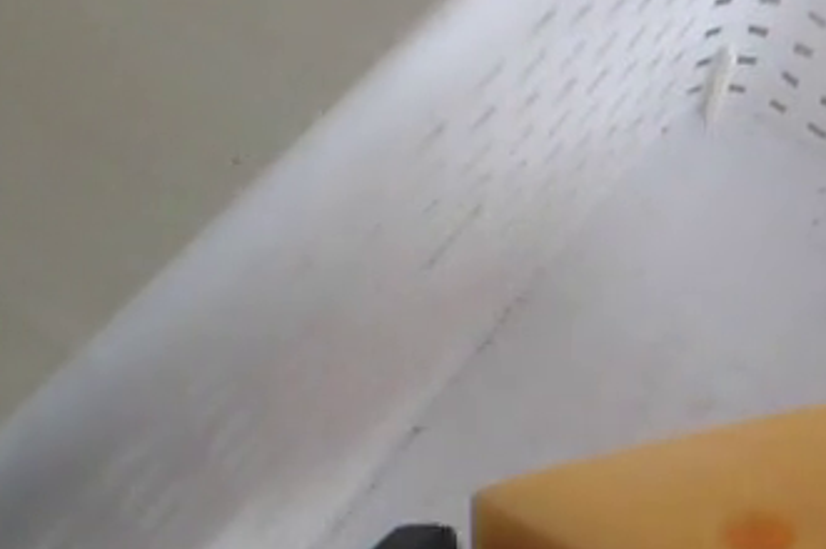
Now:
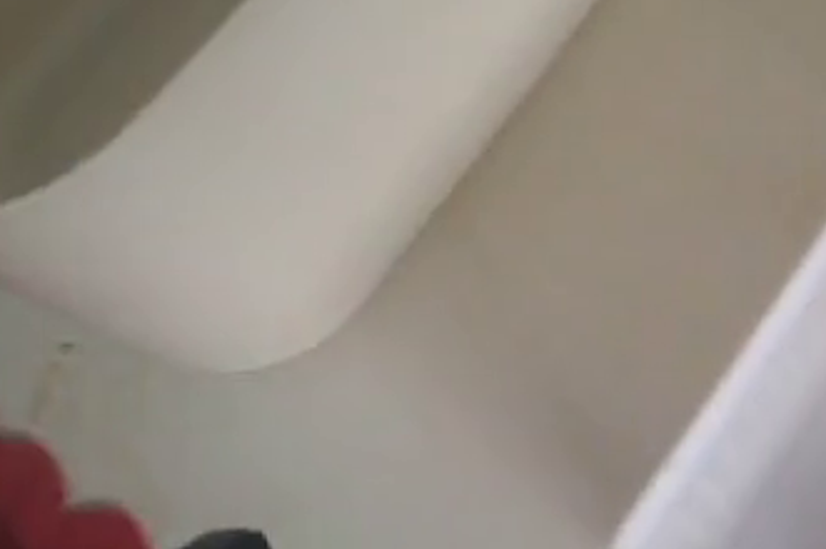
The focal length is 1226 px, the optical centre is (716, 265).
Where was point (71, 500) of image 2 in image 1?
out of view
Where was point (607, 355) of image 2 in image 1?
out of view
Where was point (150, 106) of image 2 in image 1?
out of view
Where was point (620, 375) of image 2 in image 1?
out of view
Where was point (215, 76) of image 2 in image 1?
out of view
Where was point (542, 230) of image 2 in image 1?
out of view
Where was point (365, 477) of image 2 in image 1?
out of view
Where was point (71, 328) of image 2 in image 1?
out of view
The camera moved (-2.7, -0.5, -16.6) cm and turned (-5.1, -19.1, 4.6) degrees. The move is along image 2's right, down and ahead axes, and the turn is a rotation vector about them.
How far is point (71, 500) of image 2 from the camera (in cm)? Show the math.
Match in image 1: out of view, so can't triangulate
Depth ≈ 36.4 cm
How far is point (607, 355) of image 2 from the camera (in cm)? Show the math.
Match in image 1: out of view, so can't triangulate
Depth ≈ 36.7 cm
